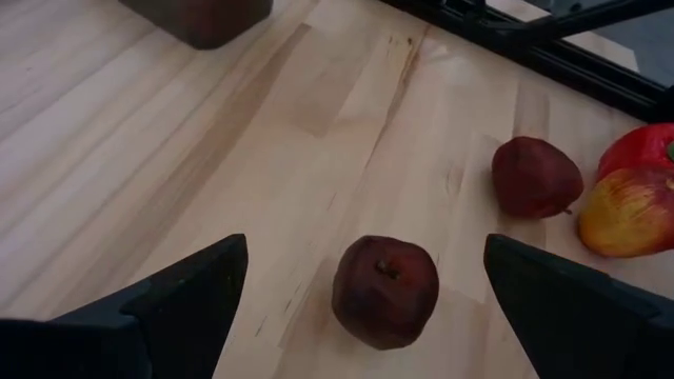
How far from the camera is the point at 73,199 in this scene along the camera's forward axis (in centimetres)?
24.2

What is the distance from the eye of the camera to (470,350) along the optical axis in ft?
0.828

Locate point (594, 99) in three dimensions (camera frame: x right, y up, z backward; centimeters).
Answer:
(35.0, 12.8, -46.3)

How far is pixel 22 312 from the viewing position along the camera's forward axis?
203 mm

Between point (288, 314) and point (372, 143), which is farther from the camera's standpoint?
point (372, 143)

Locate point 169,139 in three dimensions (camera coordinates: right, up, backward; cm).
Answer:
(-14.3, 4.5, -28.4)

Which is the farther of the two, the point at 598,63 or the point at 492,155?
the point at 598,63

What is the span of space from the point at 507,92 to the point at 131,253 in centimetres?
43.5

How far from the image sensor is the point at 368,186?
1.001 ft

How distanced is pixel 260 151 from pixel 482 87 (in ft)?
0.945

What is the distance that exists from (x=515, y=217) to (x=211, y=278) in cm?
31.5

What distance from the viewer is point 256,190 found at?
0.916 feet

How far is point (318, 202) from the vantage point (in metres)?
0.286

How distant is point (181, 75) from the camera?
321 mm

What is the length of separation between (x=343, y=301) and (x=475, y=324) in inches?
5.13

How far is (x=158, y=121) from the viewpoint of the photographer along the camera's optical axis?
0.953 feet

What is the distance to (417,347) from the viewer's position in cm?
24.4

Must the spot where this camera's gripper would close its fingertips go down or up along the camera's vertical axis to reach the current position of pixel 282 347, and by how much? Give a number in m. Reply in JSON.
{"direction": "down", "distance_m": 0.084}

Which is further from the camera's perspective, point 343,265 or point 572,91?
point 572,91

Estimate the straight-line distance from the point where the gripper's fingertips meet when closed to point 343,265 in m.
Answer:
0.099

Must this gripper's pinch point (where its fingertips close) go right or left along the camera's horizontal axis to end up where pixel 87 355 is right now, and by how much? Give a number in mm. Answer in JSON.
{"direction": "left", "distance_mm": 46}

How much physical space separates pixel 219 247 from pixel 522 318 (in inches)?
3.27

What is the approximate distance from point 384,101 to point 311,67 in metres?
0.087

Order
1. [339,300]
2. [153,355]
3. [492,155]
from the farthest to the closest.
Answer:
[492,155] → [339,300] → [153,355]

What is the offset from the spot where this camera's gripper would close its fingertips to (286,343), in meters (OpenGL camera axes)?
(-0.045, -0.082, -0.117)

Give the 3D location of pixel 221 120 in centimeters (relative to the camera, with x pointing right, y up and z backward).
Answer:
(-10.6, 6.5, -30.6)

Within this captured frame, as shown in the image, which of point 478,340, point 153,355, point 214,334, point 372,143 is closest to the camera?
point 153,355
